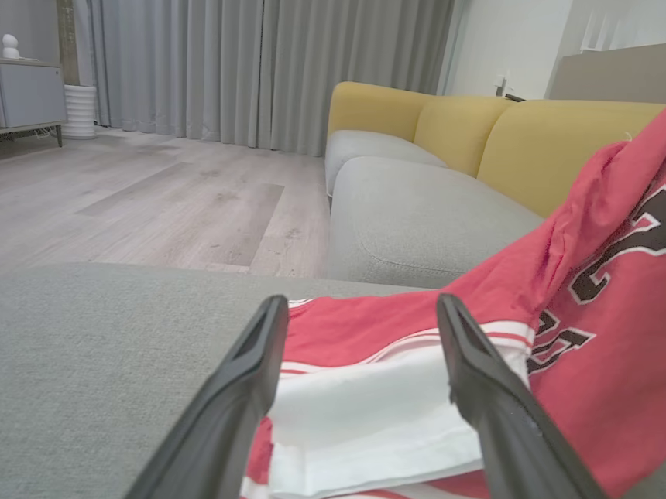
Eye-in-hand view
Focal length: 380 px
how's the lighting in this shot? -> bright, soft and even
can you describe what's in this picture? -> a dark two-fingered gripper is over a red and white piece of clothing on a grey surface, with a grey and yellow sofa, a pale wood floor and grey curtains behind.
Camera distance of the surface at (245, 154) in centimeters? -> 313.7 centimetres.
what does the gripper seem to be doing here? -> it seems to be handling or folding a red and white jersey on a grey cushioned surface.
